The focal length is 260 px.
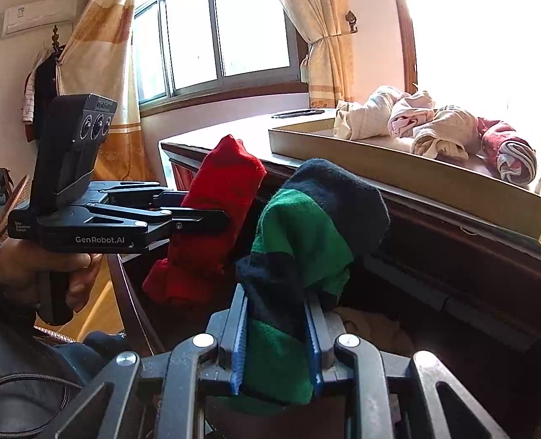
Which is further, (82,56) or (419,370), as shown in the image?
(82,56)

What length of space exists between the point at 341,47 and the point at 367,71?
18.9 centimetres

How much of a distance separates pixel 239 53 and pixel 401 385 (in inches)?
71.54

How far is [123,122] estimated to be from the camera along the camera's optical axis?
1693 millimetres

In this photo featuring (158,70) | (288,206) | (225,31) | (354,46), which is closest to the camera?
(288,206)

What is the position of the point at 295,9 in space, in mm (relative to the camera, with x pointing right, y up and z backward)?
(124, 1052, -964)

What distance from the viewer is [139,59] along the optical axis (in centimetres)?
182.6

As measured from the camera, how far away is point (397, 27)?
0.893 m

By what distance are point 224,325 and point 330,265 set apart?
4.9 cm

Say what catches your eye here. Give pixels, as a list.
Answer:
- open drawer (478, 338)
- window (210, 21)

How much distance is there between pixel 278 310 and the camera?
0.327 ft

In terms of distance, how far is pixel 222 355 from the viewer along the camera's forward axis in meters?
0.074

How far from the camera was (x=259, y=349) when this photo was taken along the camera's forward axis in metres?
0.094

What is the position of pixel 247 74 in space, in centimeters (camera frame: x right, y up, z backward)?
(-14.3, 91.3, -143.4)

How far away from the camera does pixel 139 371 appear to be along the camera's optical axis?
0.062 m

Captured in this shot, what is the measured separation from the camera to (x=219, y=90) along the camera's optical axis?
1.580m

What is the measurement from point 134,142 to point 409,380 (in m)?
2.375

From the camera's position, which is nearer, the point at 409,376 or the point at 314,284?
the point at 409,376
